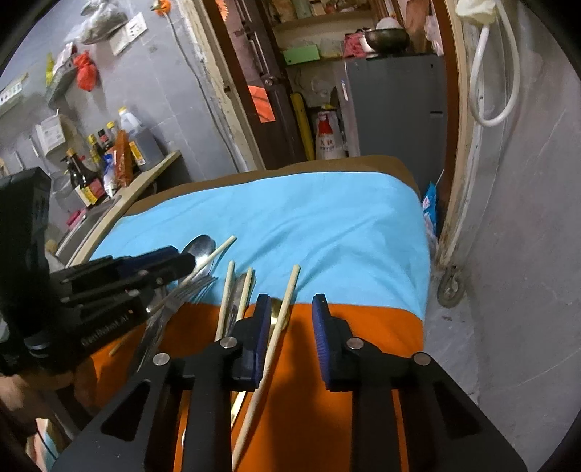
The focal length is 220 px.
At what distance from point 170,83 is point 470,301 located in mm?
1400

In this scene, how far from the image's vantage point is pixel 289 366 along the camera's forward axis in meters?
0.13

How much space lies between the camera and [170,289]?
19.9 centimetres

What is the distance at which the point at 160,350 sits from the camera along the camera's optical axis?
0.16m

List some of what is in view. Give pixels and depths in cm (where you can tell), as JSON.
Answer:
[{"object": "gold spoon", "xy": [276, 306]}, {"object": "counter", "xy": [145, 182], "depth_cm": 54.7}]

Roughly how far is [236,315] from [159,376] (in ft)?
0.38

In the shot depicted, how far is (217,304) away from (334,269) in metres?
0.10

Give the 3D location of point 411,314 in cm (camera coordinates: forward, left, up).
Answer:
(14.4, -9.3, -5.5)

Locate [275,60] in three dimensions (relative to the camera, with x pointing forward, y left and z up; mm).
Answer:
(1019, 78, 1106)

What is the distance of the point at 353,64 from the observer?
25.03 inches

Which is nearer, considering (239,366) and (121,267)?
(239,366)

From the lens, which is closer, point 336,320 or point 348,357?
point 348,357

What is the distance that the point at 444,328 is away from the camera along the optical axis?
2.334 ft

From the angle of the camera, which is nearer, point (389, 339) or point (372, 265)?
point (389, 339)

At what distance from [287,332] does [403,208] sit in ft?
0.50

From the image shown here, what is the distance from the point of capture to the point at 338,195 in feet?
0.70

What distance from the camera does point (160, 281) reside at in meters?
0.14

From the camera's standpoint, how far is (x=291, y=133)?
1353 mm
